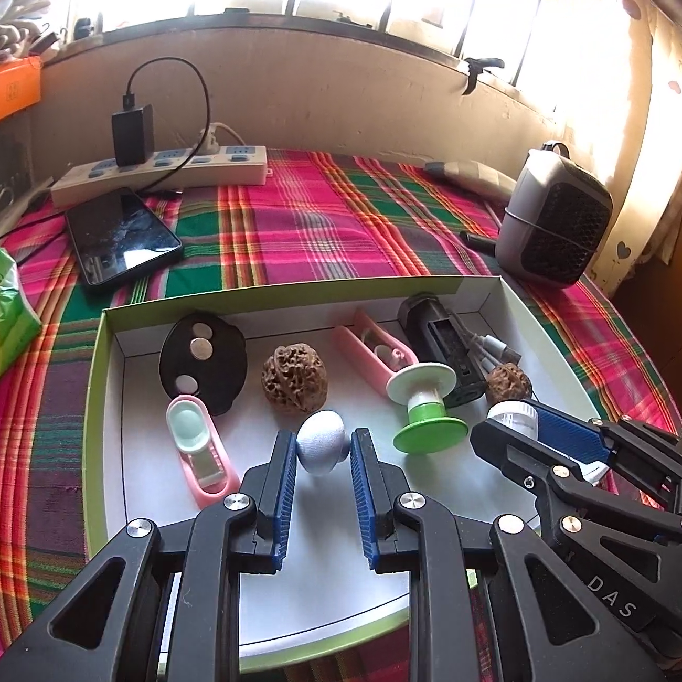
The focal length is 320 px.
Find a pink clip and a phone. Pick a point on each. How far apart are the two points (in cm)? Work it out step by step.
Pink clip: at (362, 344), depth ≈ 15.7 cm
Phone: at (119, 242), depth ≈ 19.7 cm
Difference across the image ≈ 18.8 cm
Depth difference = 19.7 - 15.7 = 4.0 cm
Total distance = √(difference across the image² + depth difference²) = √(18.8² + 4.0²) = 19.2 cm
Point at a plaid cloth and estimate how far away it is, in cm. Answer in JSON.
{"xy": [355, 214], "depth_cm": 28.7}
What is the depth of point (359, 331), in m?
0.18
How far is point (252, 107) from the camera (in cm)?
35.7
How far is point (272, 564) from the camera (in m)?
0.07
